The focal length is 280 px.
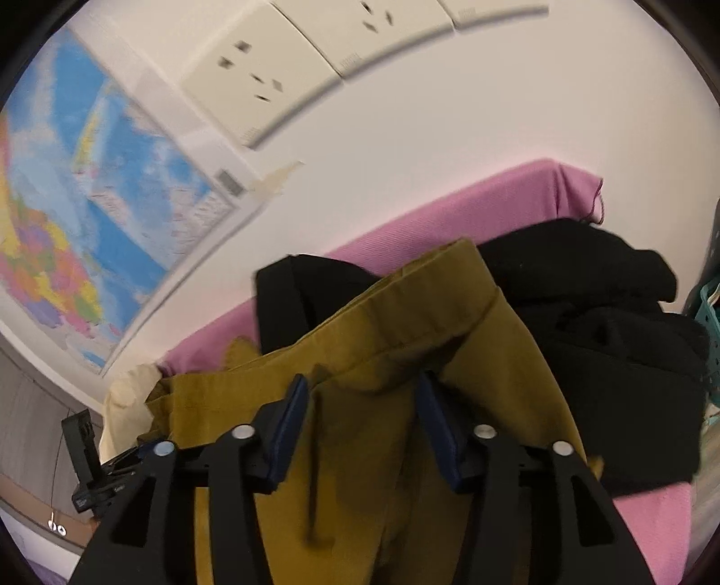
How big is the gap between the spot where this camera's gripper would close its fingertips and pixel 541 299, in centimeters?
11.7

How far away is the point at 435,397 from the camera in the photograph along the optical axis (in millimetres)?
92

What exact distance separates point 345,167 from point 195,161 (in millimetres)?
124

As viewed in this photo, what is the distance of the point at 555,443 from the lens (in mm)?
63

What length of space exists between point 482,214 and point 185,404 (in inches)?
10.50

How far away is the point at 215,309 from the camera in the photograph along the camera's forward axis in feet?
1.034

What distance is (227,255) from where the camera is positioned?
0.833 feet

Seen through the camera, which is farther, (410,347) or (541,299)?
(541,299)

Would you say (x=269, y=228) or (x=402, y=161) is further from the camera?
(x=269, y=228)

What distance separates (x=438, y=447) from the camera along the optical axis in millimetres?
79

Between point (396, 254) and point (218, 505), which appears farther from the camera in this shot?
point (396, 254)

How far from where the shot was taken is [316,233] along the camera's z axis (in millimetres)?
235

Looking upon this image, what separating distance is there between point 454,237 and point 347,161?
0.100m

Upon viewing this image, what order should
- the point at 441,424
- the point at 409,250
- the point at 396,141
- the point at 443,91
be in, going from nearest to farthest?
the point at 441,424
the point at 443,91
the point at 396,141
the point at 409,250

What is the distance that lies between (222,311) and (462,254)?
30.2 centimetres

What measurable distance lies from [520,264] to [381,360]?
0.120m

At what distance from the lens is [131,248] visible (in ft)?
0.783

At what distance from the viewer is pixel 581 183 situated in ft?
0.531

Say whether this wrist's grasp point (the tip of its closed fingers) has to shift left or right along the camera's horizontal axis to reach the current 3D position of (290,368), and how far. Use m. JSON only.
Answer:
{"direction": "left", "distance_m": 0.039}

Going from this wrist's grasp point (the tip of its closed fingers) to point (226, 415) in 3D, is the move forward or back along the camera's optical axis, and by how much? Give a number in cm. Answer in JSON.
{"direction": "forward", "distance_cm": 3.3}

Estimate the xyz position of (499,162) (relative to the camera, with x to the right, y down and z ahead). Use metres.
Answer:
(0.106, -0.112, 0.174)

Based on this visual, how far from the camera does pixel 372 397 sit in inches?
4.93

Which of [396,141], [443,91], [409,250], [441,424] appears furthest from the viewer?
[409,250]

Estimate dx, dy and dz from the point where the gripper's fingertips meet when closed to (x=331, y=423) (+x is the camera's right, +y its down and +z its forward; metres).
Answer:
(-0.015, 0.019, 0.003)

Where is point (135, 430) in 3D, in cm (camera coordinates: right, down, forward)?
(-36.1, 19.3, 31.6)

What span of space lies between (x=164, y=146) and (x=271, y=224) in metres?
0.123

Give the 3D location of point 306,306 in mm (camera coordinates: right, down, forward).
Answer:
(-38, -3, 197)
